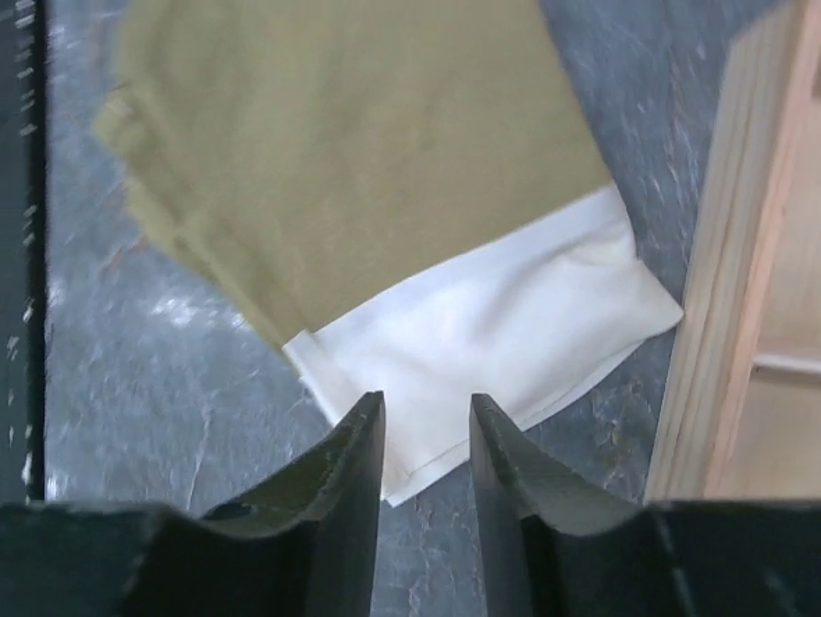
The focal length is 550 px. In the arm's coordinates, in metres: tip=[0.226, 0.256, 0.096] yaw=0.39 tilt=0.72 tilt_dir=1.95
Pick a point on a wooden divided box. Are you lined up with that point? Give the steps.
Wooden divided box: at (772, 415)
Going straight down, the gripper lands at: (428, 359)
Offset right in the picture ≈ 0.143 m
Offset up in the picture ≈ -0.025 m
Picture right, in the arm's axes = (cos(yaw), sin(yaw)) = (cos(0.39), sin(0.39)) = (0.925, 0.380)
Picture up, in the arm's axes = (-sin(yaw), cos(yaw)) = (-0.380, 0.925)
Move = offset right × picture right + offset up × picture up = 0.143 × (0.925, 0.380) + (-0.025) × (-0.380, 0.925) = (0.142, 0.031) m
Goal = tip + move = (0.226, 0.256) + (0.142, 0.031) = (0.368, 0.287) m
Distance to move = √(0.142² + 0.031²) = 0.145 m
Lined up (within 0.02 m)? 0.145 ≥ 0.02, so no
